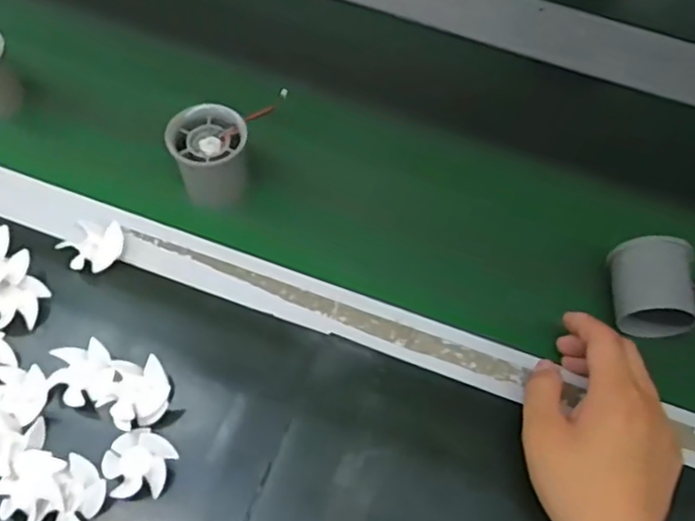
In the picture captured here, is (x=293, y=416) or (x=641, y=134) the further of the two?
(x=641, y=134)

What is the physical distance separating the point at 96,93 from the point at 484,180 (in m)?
0.454

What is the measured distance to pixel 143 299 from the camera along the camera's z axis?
17.35 inches

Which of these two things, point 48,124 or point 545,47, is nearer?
point 545,47

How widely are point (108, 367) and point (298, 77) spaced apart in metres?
0.432

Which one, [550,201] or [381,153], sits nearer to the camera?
[550,201]

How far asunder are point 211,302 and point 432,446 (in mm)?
180

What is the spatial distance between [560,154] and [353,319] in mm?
305

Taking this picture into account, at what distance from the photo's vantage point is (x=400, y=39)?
68.4 centimetres

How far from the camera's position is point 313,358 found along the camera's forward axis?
0.417 metres

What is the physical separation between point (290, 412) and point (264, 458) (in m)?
0.033

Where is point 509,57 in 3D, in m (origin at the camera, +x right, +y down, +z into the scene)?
(0.163, -0.203, 0.635)

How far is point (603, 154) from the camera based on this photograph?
58.6 centimetres

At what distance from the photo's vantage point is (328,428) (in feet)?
1.296

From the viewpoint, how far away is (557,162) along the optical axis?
2.008 ft

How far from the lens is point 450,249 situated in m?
0.656

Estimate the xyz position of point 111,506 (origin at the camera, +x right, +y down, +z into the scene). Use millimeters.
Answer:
(-142, 149, 374)

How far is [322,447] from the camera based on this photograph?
390 mm

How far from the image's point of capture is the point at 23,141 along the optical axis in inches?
29.20

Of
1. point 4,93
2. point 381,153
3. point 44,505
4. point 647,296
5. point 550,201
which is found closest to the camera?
point 44,505

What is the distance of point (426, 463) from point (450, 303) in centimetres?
27.3

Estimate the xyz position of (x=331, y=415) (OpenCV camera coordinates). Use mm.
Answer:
(-10, 101, 399)

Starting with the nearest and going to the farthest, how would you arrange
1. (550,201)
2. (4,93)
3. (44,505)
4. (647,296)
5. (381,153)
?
(44,505), (647,296), (4,93), (550,201), (381,153)
